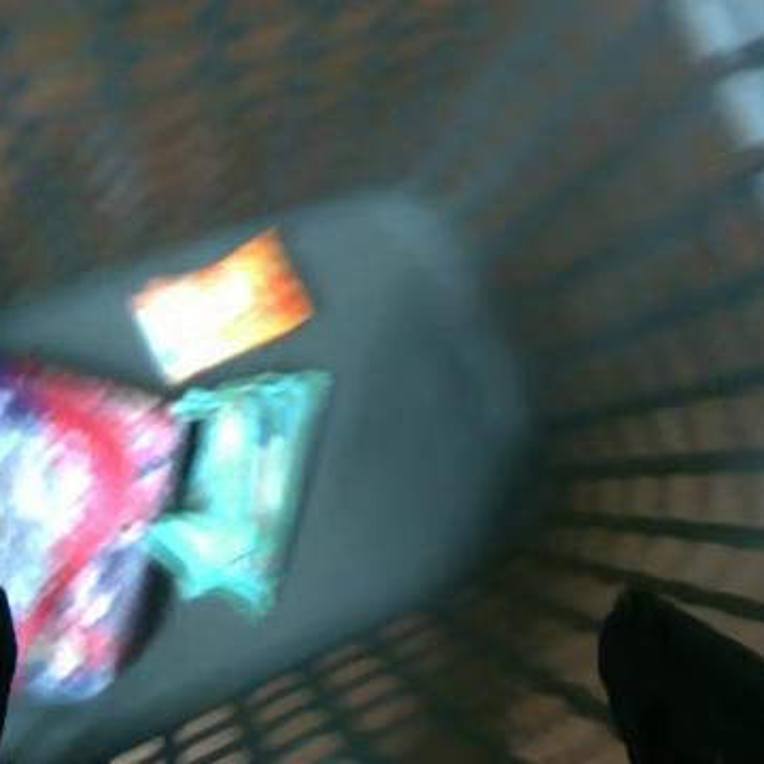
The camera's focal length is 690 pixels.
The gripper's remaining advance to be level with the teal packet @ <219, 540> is 21.7 centimetres.
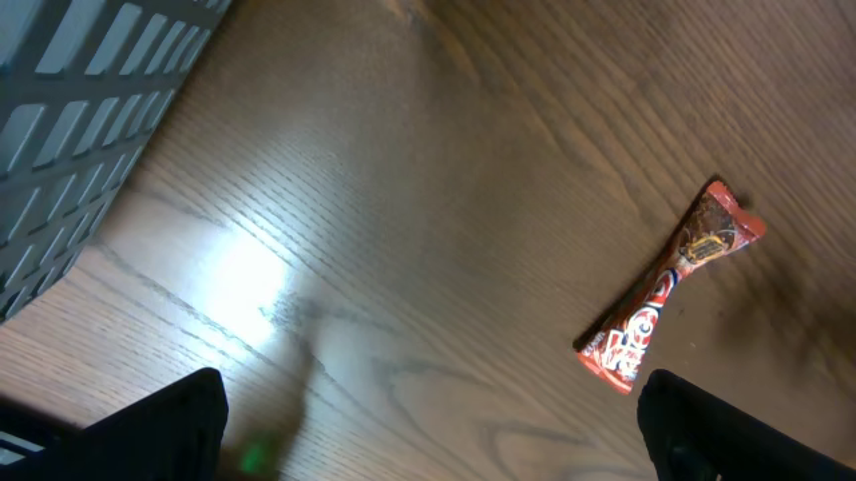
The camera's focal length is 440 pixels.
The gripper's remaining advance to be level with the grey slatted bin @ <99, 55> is 9.2 centimetres.
